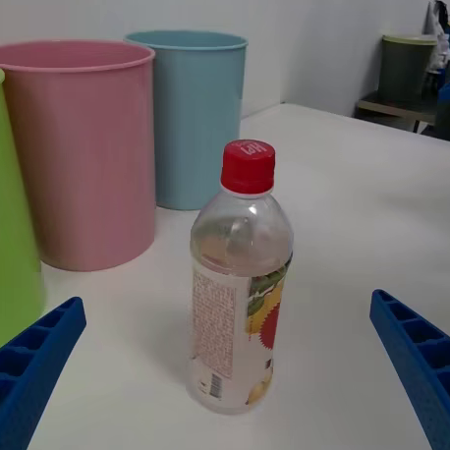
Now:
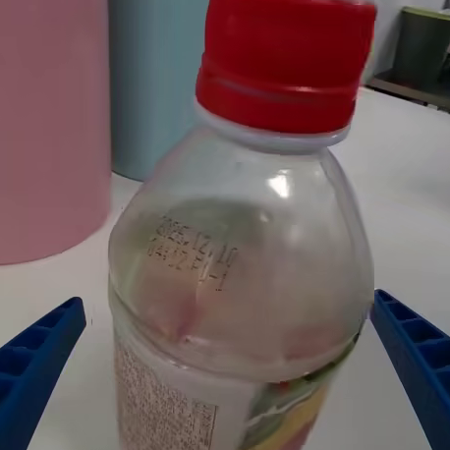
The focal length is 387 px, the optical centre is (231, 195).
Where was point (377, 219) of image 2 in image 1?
[346, 224]
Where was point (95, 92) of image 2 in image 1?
[149, 157]
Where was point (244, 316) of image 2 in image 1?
[242, 254]
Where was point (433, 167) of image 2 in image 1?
[395, 181]
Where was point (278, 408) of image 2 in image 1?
[259, 293]
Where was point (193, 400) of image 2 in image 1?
[227, 288]
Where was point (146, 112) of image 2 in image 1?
[176, 162]
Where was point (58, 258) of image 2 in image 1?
[128, 265]
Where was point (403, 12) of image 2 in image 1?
[382, 40]
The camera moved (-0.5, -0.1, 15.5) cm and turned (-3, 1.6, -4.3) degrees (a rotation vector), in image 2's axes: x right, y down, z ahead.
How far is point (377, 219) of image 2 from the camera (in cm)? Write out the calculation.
In image 1: (346, 224)
Lens distortion: small
With the camera's turn undone = (346, 224) rotated by (3, -1.6, 4.3) degrees = (332, 212)
Shift in x = 332 - 377 = -45 px
Pixels from centre = 332 - 231 = 101 px
Depth = (focal length × move right - pixels from centre × move ahead) / shift = (387 × (-0.5) - 101 × 15.5) / (-45) = (-193.5 - 1565.5) / (-45) = -1759 / (-45) = 39.1 cm
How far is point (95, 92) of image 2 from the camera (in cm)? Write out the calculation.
In image 1: (149, 157)
Lens distortion: small
With the camera's turn undone = (149, 157) rotated by (3, -1.6, 4.3) degrees = (141, 130)
Shift in x = 141 - 95 = 46 px
Pixels from centre = 141 - 231 = -90 px
Depth = (focal length × move right - pixels from centre × move ahead) / shift = (387 × (-0.5) - (-90) × 15.5) / 46 = (-193.5 - (-1395)) / 46 = 1201.5 / 46 = 26.1 cm
